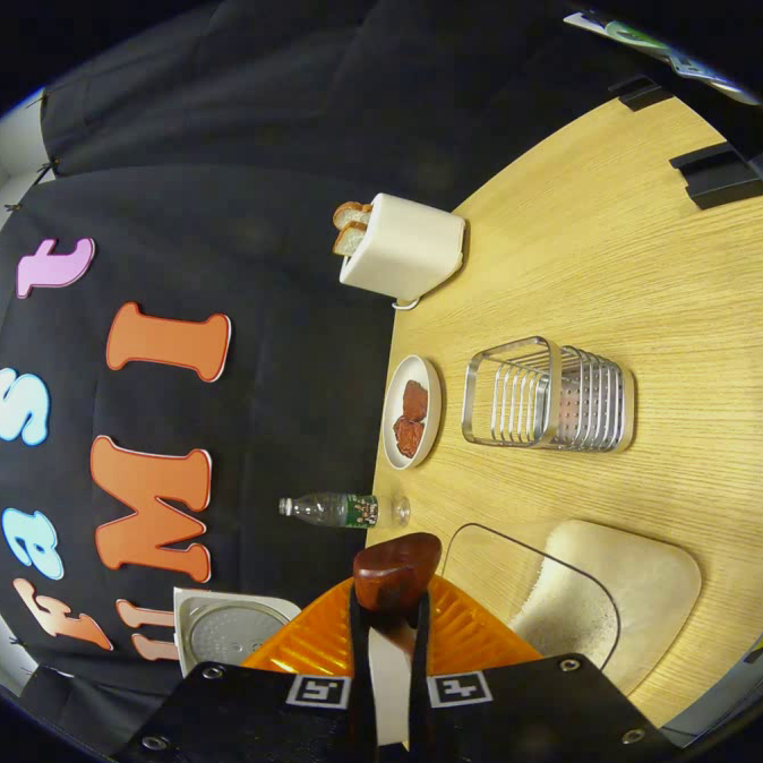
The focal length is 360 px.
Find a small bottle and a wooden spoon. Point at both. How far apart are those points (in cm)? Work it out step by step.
Small bottle: pixel (334, 509), depth: about 55.8 cm
Wooden spoon: pixel (396, 572), depth: about 10.4 cm
Offset in the image plane: about 14.1 cm
Depth offset = 55.8 - 10.4 = 45.4 cm
Total distance = sqrt(offset in the image plane^2 + depth offset^2) = sqrt(14.1^2 + 45.4^2) = 47.5 cm
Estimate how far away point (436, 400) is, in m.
0.539
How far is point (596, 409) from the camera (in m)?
0.206
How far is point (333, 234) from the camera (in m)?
0.785
